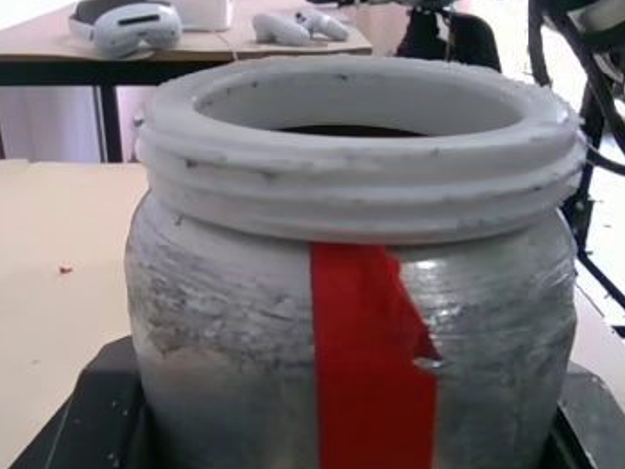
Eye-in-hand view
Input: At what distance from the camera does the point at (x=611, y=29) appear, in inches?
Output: 10.3 in
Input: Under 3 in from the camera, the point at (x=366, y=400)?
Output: Yes
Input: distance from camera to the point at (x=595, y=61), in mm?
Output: 275 mm
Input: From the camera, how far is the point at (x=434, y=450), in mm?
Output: 60 mm
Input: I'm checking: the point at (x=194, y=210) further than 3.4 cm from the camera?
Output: Yes
